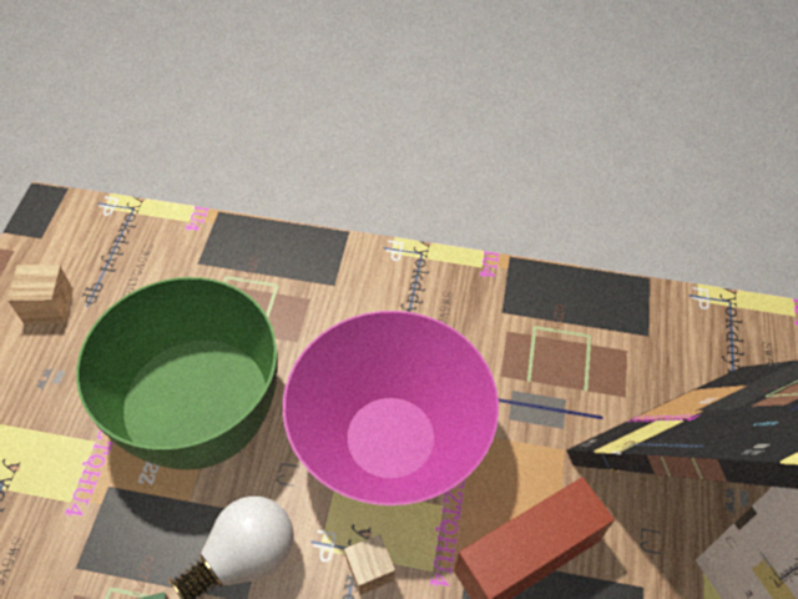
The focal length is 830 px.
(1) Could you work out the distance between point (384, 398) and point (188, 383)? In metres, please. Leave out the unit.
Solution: 0.15
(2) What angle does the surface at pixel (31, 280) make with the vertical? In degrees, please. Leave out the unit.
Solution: 90
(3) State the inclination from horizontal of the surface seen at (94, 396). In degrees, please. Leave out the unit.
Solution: 81
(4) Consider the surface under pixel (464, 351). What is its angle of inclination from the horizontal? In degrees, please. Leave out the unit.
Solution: 58
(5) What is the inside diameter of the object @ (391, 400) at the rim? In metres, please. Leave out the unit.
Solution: 0.15
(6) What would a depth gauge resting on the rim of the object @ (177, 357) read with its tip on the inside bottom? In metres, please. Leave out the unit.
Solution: 0.07
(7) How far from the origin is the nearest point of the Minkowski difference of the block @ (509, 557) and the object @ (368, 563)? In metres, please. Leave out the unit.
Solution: 0.04
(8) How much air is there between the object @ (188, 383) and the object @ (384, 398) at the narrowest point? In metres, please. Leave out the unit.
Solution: 0.01
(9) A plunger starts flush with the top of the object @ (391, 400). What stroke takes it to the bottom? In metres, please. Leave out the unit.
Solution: 0.06
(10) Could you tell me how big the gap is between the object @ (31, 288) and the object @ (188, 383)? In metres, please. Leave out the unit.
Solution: 0.07
